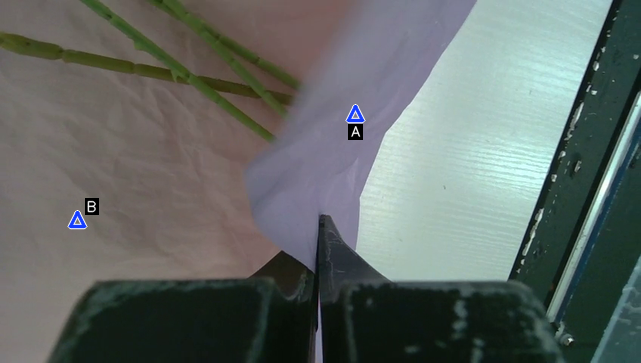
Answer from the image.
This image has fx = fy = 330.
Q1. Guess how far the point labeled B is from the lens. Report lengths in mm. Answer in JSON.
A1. {"estimate_mm": 174}

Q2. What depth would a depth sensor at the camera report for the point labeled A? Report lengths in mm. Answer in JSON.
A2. {"estimate_mm": 195}

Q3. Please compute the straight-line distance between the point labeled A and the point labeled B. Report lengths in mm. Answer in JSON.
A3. {"estimate_mm": 166}

